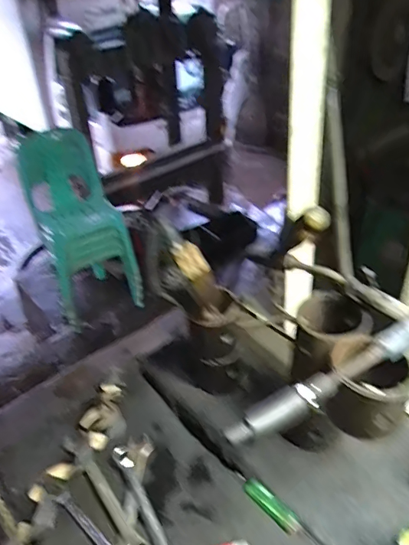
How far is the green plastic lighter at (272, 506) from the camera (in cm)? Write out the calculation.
Endpoints: (246, 480), (298, 531)
Real span: about 9.7 cm
Apparent span = sqrt((298 - 246)^2 + (531 - 480)^2) = 73 px
Focal length: about 470 px
Distance = focal length * real span / apparent span = 470 * 9.7 / 73 = 62.5 cm
